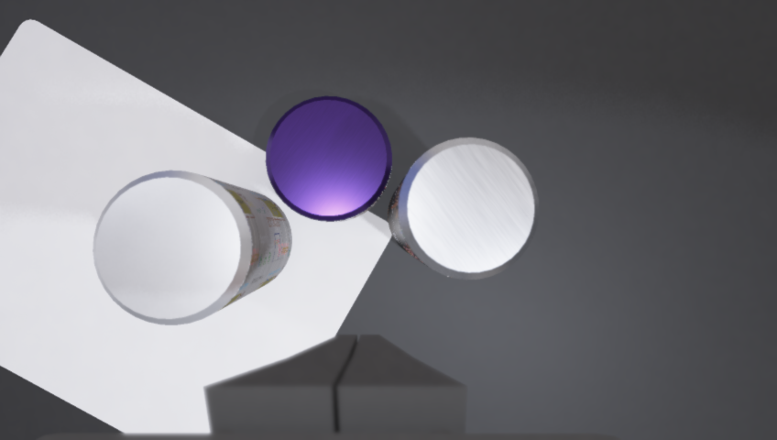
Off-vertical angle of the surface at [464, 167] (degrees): 90 degrees
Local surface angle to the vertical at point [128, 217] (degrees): 90 degrees
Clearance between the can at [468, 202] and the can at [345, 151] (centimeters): 0.7 centimeters
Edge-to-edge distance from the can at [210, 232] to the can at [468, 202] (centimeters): 7.1 centimeters
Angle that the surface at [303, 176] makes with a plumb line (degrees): 90 degrees
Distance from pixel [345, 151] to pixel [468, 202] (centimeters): 11.3 centimeters
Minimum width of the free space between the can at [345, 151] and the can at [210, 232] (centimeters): 0.7 centimeters
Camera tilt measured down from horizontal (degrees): 87 degrees
